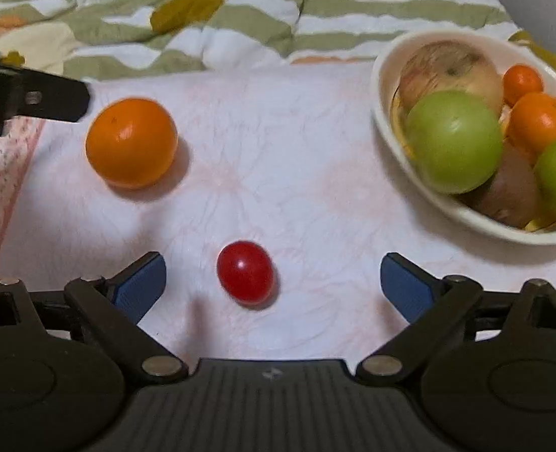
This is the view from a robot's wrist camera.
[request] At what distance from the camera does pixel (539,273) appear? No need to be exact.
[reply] 20 cm
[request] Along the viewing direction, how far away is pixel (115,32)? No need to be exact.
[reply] 58 cm
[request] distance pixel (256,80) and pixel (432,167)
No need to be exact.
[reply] 17 cm
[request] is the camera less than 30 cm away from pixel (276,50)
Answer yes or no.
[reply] no
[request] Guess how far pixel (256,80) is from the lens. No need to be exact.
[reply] 28 cm
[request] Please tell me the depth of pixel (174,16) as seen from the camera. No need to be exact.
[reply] 59 cm
